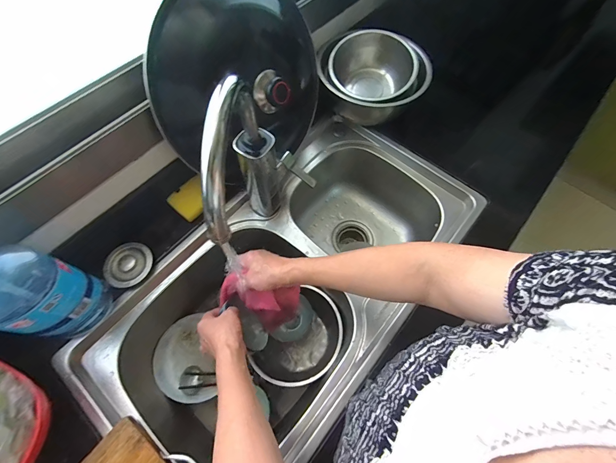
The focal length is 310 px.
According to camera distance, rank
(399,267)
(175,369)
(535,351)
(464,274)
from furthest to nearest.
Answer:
(175,369) > (399,267) > (464,274) > (535,351)

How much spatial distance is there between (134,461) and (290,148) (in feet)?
1.97

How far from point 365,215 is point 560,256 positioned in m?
0.59

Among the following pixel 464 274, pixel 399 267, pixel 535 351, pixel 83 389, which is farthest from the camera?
pixel 83 389

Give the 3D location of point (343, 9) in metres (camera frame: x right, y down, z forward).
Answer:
(0.104, -0.666, 0.896)

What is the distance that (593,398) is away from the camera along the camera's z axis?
0.580 ft

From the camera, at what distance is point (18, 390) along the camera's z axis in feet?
1.32

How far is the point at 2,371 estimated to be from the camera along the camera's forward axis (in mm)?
418

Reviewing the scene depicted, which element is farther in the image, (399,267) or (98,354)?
(98,354)

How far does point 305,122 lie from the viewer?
0.66 m

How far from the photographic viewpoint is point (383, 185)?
0.80 m

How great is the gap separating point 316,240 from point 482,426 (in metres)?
0.63

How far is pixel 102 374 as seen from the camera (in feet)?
1.68

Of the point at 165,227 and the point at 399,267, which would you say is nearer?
the point at 399,267

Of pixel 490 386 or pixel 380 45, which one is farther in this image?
pixel 380 45

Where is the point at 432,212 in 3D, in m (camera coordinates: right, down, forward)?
(0.289, -0.047, 0.717)

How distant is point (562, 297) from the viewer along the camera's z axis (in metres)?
0.23

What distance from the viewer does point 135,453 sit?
1.424 ft

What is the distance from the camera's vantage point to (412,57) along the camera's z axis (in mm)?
670

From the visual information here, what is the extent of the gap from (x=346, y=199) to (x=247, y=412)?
60.0 cm

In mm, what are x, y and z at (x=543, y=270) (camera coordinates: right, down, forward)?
(198, 32, 263)

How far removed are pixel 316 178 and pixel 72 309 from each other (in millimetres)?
606

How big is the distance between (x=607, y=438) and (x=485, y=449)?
6.2 centimetres
